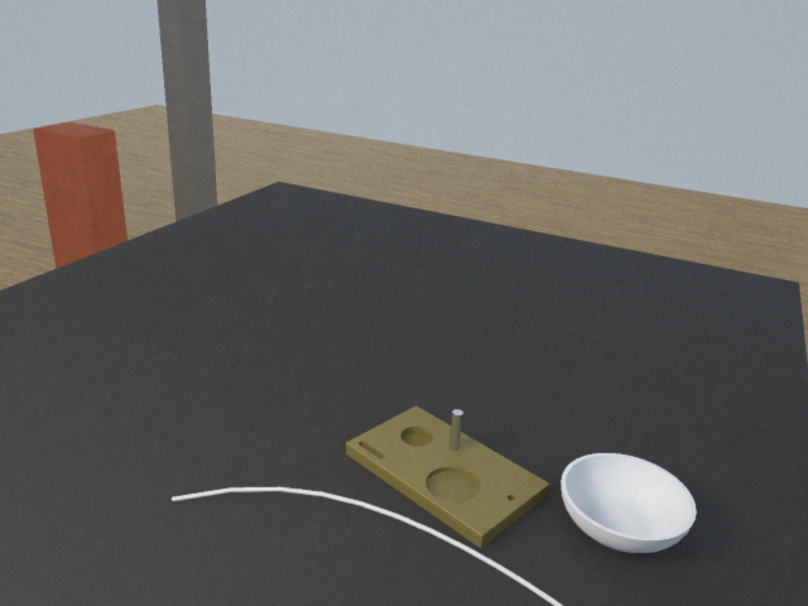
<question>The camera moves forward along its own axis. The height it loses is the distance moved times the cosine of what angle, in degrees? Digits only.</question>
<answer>65</answer>
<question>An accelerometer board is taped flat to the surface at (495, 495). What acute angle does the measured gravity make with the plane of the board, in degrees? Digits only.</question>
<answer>90</answer>
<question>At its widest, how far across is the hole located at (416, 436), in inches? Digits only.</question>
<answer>1</answer>
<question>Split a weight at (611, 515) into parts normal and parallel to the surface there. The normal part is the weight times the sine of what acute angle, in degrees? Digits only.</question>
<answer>90</answer>
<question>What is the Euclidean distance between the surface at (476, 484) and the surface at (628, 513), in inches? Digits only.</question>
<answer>4</answer>
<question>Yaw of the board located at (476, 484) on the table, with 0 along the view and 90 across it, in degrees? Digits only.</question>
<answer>47</answer>
